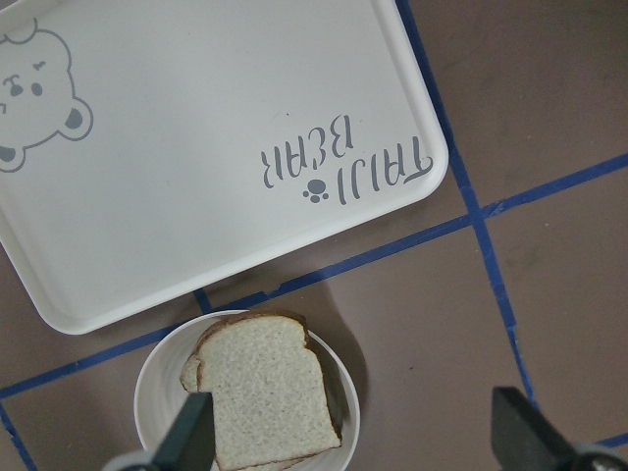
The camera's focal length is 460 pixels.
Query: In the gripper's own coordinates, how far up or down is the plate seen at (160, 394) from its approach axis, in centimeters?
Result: 11.4 cm down
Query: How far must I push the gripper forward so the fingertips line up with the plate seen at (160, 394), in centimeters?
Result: around 24.0 cm
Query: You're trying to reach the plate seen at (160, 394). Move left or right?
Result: left
